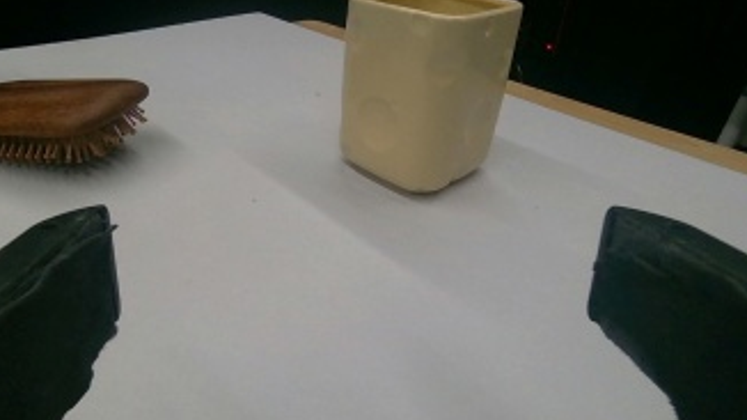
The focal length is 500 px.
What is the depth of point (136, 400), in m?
0.186
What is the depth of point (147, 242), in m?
0.267
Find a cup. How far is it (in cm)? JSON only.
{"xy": [431, 33], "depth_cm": 25.3}
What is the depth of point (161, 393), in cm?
18.8
